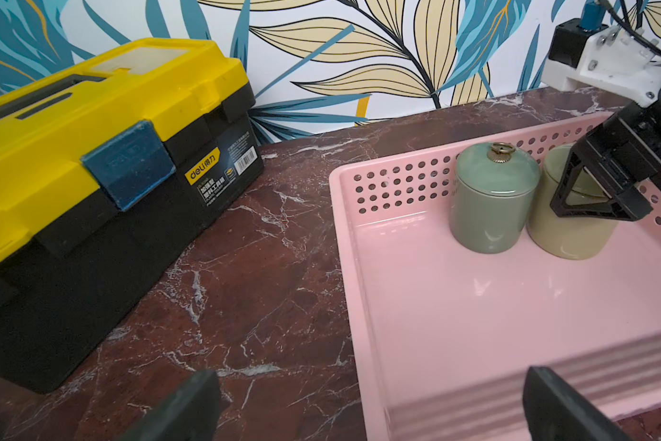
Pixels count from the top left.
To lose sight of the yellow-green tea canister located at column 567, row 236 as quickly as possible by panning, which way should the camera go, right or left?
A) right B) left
B
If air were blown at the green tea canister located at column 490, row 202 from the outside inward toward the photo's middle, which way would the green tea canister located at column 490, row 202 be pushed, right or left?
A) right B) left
B
